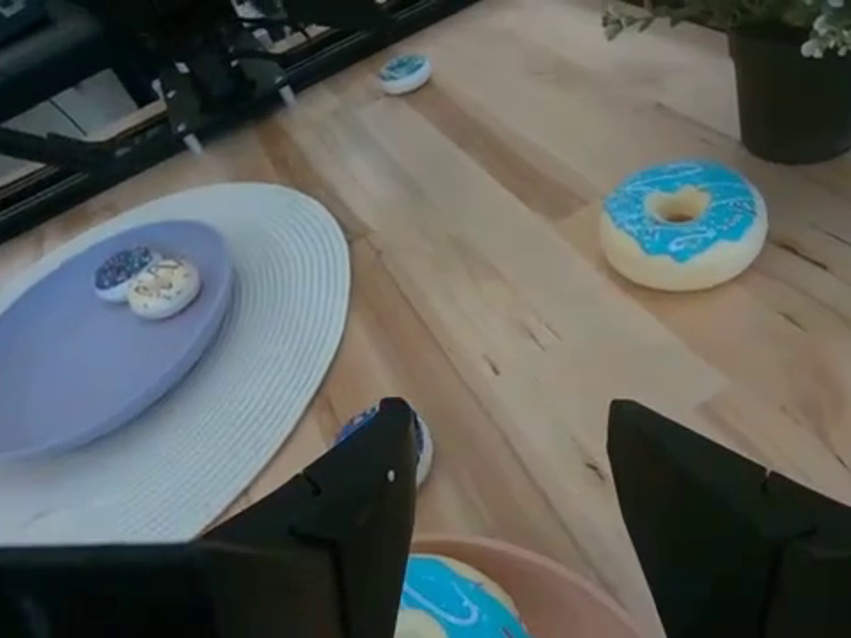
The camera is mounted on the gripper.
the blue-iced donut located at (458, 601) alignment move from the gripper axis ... 1.1 cm to the left, 9.6 cm down
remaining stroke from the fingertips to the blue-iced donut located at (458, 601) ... 4.8 cm
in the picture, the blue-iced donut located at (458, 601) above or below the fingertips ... below
